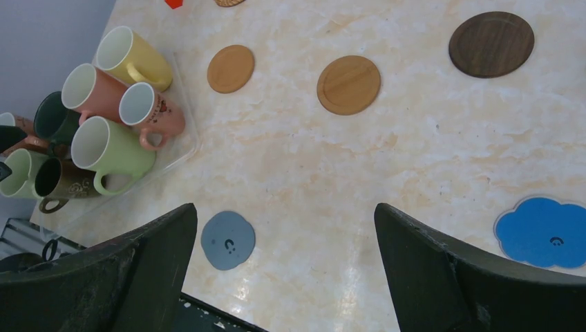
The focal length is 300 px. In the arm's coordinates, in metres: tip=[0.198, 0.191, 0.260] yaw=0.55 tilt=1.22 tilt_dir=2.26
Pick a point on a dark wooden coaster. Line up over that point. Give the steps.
Dark wooden coaster: at (493, 38)
Going straight down, the gripper lands at: (362, 243)
Offset right in the image ~ 0.183 m
Offset up in the image ~ 0.240 m
Image right, in the arm's axes = (cos(yaw), sin(yaw)) = (cos(0.55), sin(0.55)) = (0.853, 0.523)
Image up, in the arm's axes = (-sin(yaw), cos(yaw)) = (-0.523, 0.853)
Move = offset right * image right + offset up * image up = 0.183 * (0.853, 0.523) + 0.240 * (-0.523, 0.853) = (0.031, 0.300) m
New position = tip + move = (0.198, 0.191) + (0.031, 0.300) = (0.229, 0.491) m
Distance to move = sqrt(0.031**2 + 0.300**2) = 0.302 m
Lined up before moving (within 0.02 m)? 0.302 >= 0.02, so no
